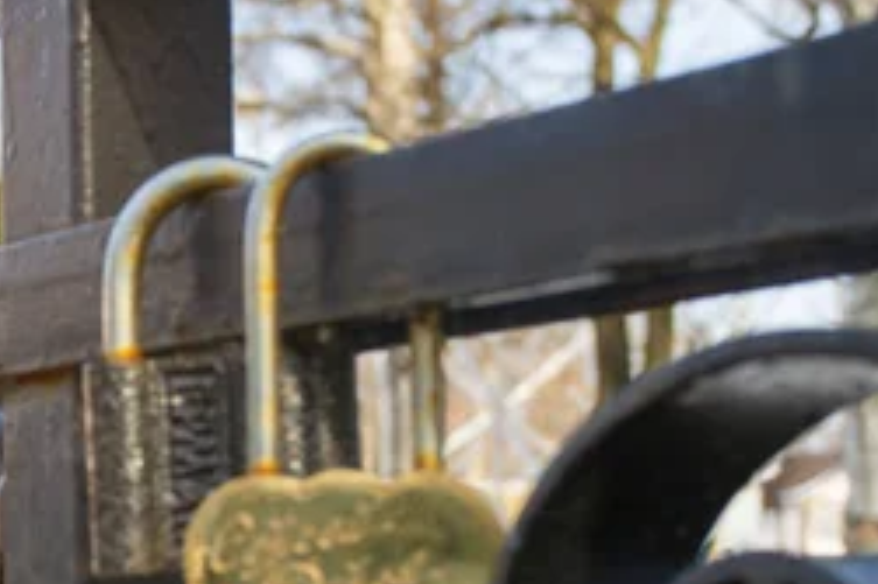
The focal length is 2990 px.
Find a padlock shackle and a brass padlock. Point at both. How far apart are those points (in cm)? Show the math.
Padlock shackle: at (271, 285), depth ≈ 69.7 cm
Brass padlock: at (334, 522), depth ≈ 66.7 cm
Gap in the image plane ≈ 5.7 cm
Depth gap = 69.7 − 66.7 = 3.0 cm
Straight-line distance = √(gap in the image plane² + depth gap²) = √(5.7² + 3.0²) = 6.4 cm
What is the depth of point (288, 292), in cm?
71.4
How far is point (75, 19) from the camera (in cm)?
79.4
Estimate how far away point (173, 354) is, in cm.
73.9
